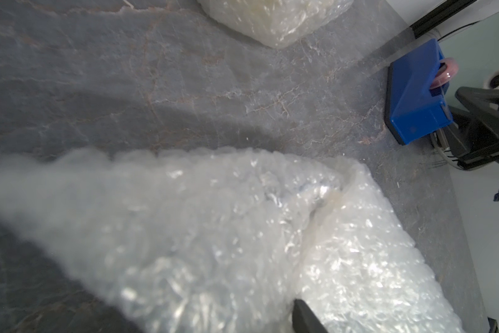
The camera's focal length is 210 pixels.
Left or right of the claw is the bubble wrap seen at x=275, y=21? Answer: right
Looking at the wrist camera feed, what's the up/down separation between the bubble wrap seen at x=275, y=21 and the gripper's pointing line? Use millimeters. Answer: 114 millimeters up
